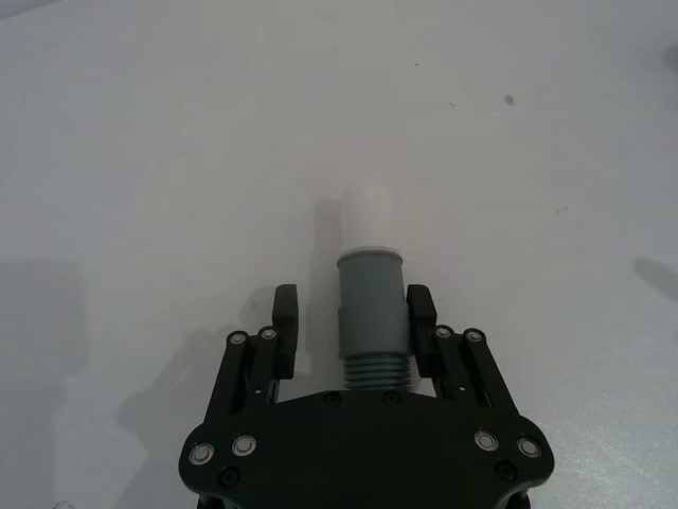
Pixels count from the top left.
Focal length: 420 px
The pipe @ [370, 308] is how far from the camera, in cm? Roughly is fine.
about 15 cm
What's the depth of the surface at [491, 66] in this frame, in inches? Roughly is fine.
about 8 in
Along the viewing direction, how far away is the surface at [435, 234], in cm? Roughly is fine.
about 17 cm
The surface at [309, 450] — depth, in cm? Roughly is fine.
about 10 cm
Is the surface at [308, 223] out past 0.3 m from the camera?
no
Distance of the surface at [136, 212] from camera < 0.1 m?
no
